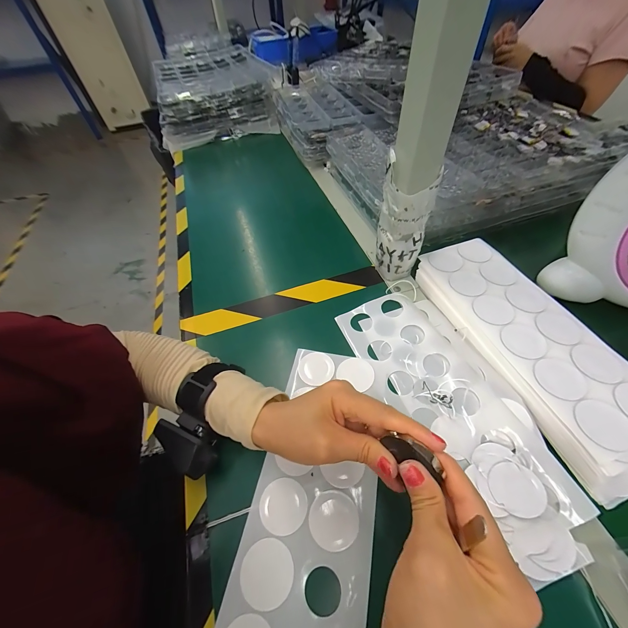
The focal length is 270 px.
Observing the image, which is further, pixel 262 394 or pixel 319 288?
pixel 319 288

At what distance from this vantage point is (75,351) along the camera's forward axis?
0.708 feet

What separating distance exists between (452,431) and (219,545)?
0.24 meters

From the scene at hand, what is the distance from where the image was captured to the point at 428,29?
0.21 meters

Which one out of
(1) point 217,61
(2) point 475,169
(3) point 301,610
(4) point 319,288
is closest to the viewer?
(3) point 301,610

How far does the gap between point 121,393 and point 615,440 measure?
0.44 meters

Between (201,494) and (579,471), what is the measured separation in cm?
34.3

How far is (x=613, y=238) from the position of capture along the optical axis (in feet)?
0.98

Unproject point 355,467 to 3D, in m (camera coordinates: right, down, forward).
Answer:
(0.040, 0.149, 0.266)

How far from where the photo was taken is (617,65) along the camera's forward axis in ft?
2.63

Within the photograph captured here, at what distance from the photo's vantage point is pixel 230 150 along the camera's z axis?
2.608ft

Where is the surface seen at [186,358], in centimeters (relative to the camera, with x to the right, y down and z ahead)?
(-13.2, 4.6, 28.4)

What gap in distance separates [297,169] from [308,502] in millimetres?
773

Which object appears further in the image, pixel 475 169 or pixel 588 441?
pixel 475 169

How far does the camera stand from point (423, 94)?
0.24 meters

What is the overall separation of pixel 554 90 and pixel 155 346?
4.435 ft

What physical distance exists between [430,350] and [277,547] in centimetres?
24.8

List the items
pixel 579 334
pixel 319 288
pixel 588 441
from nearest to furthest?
pixel 588 441 < pixel 579 334 < pixel 319 288

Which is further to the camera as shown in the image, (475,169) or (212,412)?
(475,169)

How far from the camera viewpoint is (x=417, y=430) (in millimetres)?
181

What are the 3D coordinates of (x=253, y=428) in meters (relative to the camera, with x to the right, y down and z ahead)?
(-0.049, 0.092, 0.223)

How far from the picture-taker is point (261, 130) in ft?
2.61

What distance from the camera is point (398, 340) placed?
343mm
